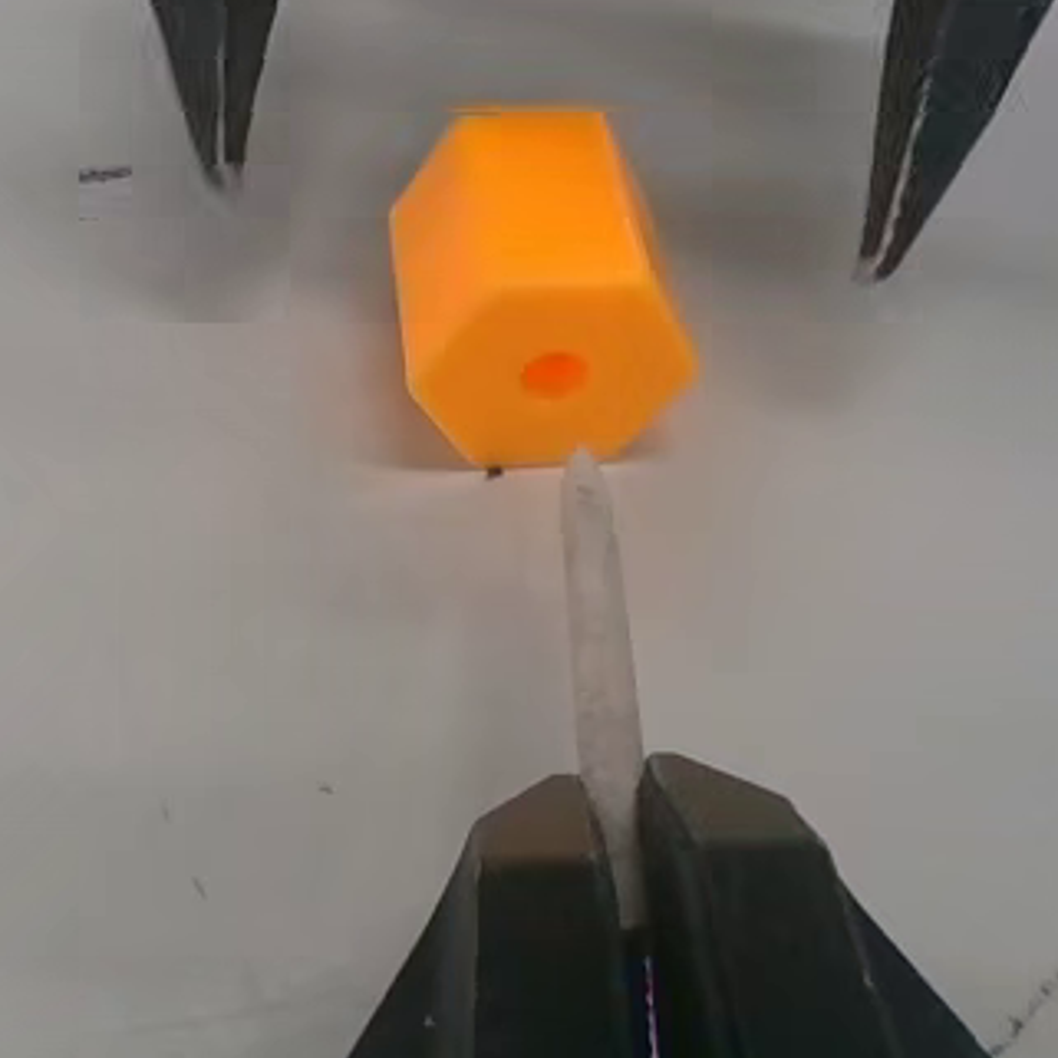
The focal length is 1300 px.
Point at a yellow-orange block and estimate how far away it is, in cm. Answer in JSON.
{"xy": [548, 347], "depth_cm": 13.4}
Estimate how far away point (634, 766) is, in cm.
10.8
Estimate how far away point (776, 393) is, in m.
0.16
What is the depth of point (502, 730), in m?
0.13
